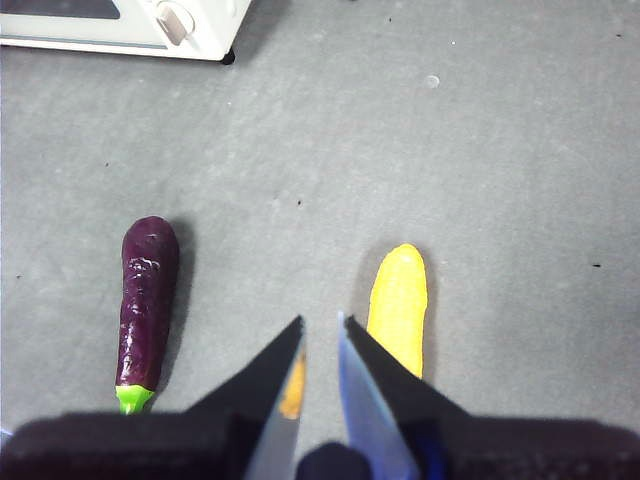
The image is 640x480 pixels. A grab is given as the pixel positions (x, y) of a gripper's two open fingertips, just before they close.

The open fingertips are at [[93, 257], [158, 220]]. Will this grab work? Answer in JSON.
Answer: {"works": false, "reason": "slips"}

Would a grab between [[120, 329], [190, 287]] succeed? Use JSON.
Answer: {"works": true}

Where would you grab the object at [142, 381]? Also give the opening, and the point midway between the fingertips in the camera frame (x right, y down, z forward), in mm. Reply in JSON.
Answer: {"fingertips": [[118, 297], [191, 302]], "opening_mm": 67, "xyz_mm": [-145, 51, 378]}

